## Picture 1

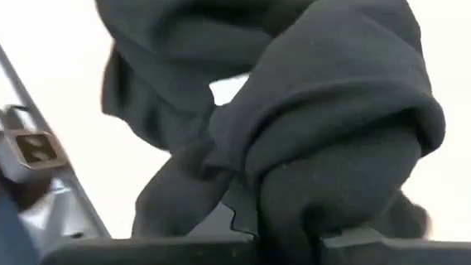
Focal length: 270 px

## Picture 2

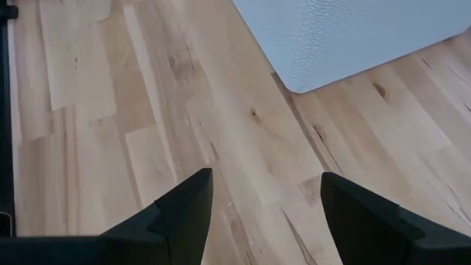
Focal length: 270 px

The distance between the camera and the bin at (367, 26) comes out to three hundred six millimetres.
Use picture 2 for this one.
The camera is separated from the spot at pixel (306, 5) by two hundred fifty-two millimetres.
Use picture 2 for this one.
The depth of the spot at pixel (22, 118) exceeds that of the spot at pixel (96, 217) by sixty-four millimetres.
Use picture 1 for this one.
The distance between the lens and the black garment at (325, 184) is seventy-seven millimetres.
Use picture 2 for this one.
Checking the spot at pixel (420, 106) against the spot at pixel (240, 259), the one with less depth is the spot at pixel (240, 259).
